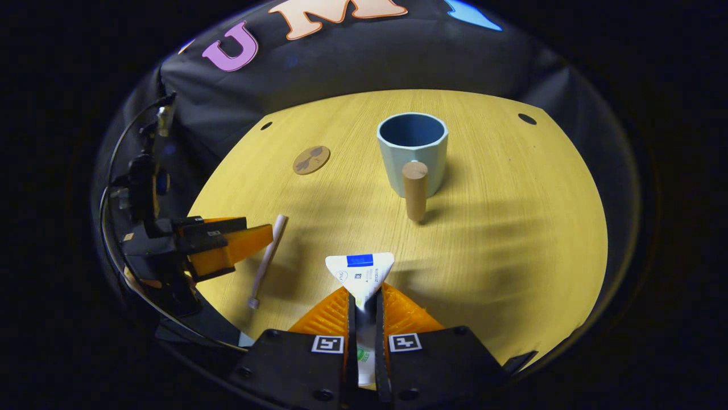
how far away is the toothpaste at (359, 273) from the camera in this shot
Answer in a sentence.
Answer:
The toothpaste at (359, 273) appears at a camera distance of 12.3 cm.
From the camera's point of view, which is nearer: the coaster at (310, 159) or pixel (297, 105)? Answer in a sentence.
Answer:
Of the coaster at (310, 159) and pixel (297, 105), the camera is closer to the coaster at (310, 159).
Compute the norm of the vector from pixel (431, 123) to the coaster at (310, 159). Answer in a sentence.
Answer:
The coaster at (310, 159) lies at a distance from pixel (431, 123) of about 26.8 cm.
